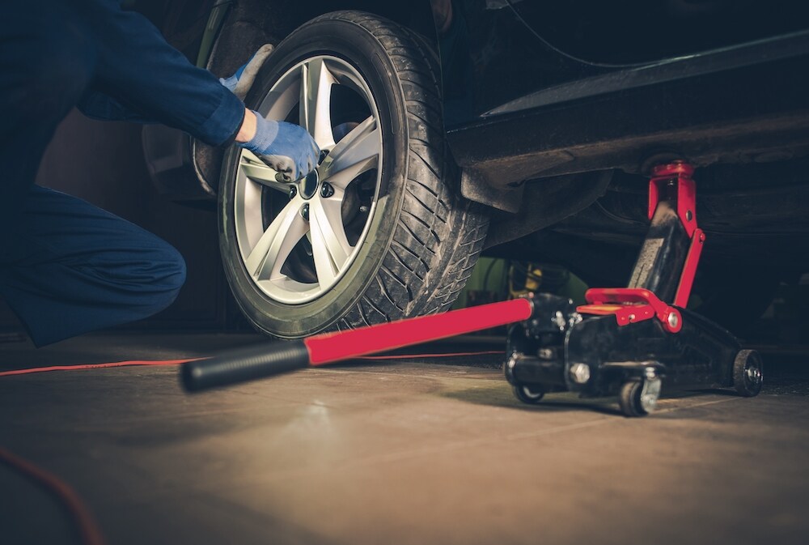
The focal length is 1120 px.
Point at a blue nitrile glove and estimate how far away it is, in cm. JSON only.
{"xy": [284, 148], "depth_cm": 189.5}
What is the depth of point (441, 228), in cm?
202.9
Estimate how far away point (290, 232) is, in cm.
224.9
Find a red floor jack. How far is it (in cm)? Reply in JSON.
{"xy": [562, 328], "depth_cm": 165.1}
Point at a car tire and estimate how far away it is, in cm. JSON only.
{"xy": [398, 208], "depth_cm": 199.6}
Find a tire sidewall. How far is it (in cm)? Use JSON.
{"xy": [388, 193], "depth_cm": 201.9}
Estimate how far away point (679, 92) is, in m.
1.644
